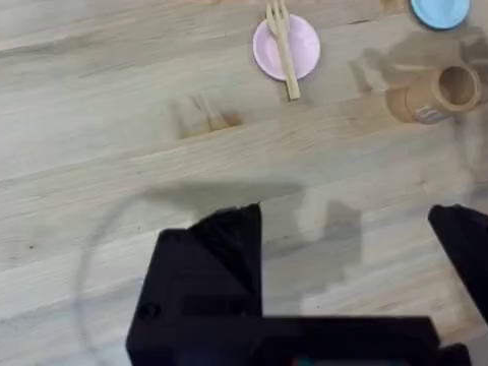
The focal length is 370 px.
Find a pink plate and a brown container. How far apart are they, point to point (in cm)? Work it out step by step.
Pink plate: at (302, 36), depth ≈ 43.5 cm
Brown container: at (440, 96), depth ≈ 39.8 cm
Offset across the image ≈ 16.5 cm
Depth offset = 43.5 - 39.8 = 3.7 cm
Distance = √(offset across the image² + depth offset²) = √(16.5² + 3.7²) = 16.9 cm
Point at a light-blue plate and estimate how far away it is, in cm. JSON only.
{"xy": [442, 14], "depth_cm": 46.3}
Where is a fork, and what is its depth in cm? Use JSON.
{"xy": [278, 15], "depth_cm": 43.0}
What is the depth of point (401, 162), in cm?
45.1
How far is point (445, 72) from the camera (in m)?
0.411
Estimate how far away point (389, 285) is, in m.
0.438
